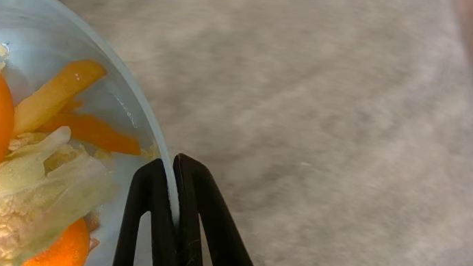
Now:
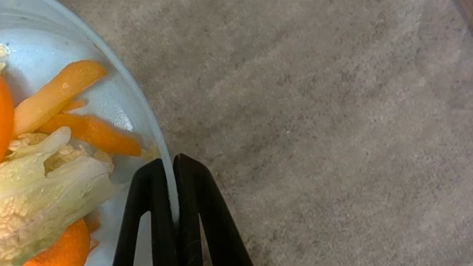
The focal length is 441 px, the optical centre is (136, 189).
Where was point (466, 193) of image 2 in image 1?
[449, 227]
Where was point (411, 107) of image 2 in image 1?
[415, 149]
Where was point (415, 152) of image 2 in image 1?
[413, 190]
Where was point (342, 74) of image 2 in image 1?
[361, 114]
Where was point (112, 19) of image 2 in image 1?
[148, 38]
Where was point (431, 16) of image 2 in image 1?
[445, 69]
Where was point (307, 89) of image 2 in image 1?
[327, 126]
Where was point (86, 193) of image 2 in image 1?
moved
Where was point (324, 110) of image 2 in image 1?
[340, 146]
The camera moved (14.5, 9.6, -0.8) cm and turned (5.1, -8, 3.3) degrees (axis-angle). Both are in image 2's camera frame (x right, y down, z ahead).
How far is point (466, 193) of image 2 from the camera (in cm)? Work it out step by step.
Match in image 1: (449, 227)
Lens distortion: small
With the camera's turn undone = (449, 227) rotated by (-5.1, 8, -3.3) degrees = (560, 252)
Shift in x = 560 − 466 = 94 px
Pixels from centre = 560 − 136 = 424 px
Depth = (focal length × move right − pixels from centre × move ahead) ÷ shift = (441 × 14.5 − 424 × (-0.8)) ÷ 94 = (6394.5 − (-339.2)) ÷ 94 = 6733.7 ÷ 94 = 71.6 cm
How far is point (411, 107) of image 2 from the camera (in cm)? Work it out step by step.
Match in image 1: (415, 149)
Lens distortion: small
With the camera's turn undone = (415, 149) rotated by (-5.1, 8, -3.3) degrees = (506, 167)
Shift in x = 506 − 411 = 95 px
Pixels from centre = 506 − 136 = 370 px
Depth = (focal length × move right − pixels from centre × move ahead) ÷ shift = (441 × 14.5 − 370 × (-0.8)) ÷ 95 = (6394.5 − (-296)) ÷ 95 = 6690.5 ÷ 95 = 70.4 cm
